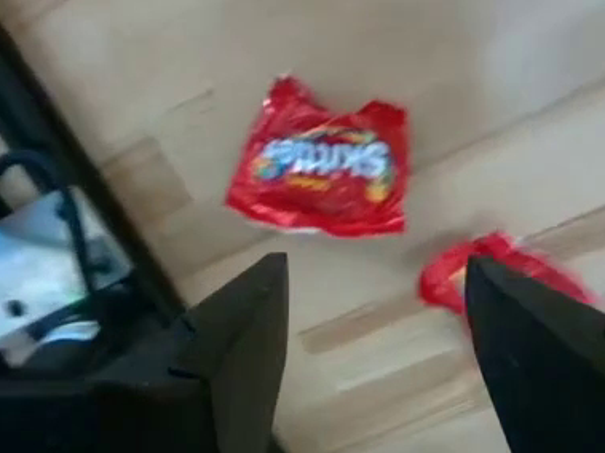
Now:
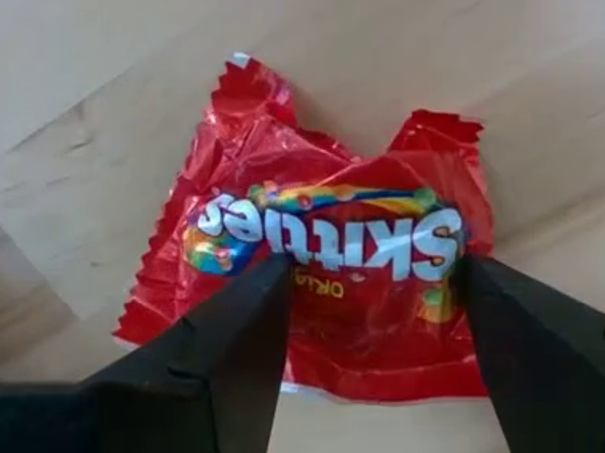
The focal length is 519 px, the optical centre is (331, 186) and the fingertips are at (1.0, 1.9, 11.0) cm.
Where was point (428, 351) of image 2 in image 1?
[369, 215]
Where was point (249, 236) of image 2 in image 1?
[287, 158]
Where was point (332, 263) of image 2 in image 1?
[324, 168]
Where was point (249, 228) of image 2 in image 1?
[287, 154]
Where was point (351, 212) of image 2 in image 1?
[334, 141]
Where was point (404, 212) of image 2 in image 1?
[360, 141]
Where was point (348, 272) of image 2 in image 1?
[331, 172]
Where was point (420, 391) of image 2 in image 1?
[365, 233]
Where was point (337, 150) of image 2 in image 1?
[330, 114]
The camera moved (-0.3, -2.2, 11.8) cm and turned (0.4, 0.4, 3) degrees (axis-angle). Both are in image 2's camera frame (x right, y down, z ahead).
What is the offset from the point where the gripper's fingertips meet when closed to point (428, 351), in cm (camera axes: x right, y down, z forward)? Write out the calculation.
Same point in image 1: (369, 215)
Lens distortion: small
With the camera's turn undone = (369, 215) rotated by (-0.4, -0.4, -3) degrees = (367, 217)
Parallax in y = 217 − 351 = -134 px
Pixels from centre = 217 − 186 = 31 px
Depth = (focal length × move down − pixels from centre × move ahead) ÷ parallax = (519 × (-2.2) − 31 × 11.8) ÷ (-134) = (-1141.8 − 365.8) ÷ (-134) = -1507.6 ÷ (-134) = 11.3 cm
Right of the camera = (x − centre x) × depth ÷ focal length = (428 − 331) × 11.3 ÷ 519 = 2.1 cm
Down from the camera = (y − centre y) × depth ÷ focal length = (351 − 186) × 11.3 ÷ 519 = 3.6 cm
From the fingertips = (right, down, depth) − fingertips = (2.1, 3.6, 11.3) − (1.0, 1.9, 11.0) = (1.1, 1.7, 0.3) cm
Would the fingertips close on that exact spot? maybe
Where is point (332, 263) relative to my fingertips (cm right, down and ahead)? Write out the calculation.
Same point in image 1: (324, 168)
Lens distortion: small
With the camera's turn undone = (324, 168) rotated by (-0.4, -0.4, -3) degrees = (320, 172)
Parallax in y = 172 − 263 = -91 px
Pixels from centre = 172 − 186 = -14 px
Depth = (focal length × move down − pixels from centre × move ahead) ÷ parallax = (519 × (-2.2) − (-14) × 11.8) ÷ (-91) = (-1141.8 − (-165.2)) ÷ (-91) = -976.6 ÷ (-91) = 10.7 cm
Right of the camera = (x − centre x) × depth ÷ focal length = (332 − 331) × 10.7 ÷ 519 = 0.0 cm
Down from the camera = (y − centre y) × depth ÷ focal length = (263 − 186) × 10.7 ÷ 519 = 1.6 cm
From the fingertips = (right, down, depth) − fingertips = (0.0, 1.6, 10.7) − (1.0, 1.9, 11.0) = (-1.0, -0.3, -0.3) cm
Would the fingertips close on that exact spot? yes
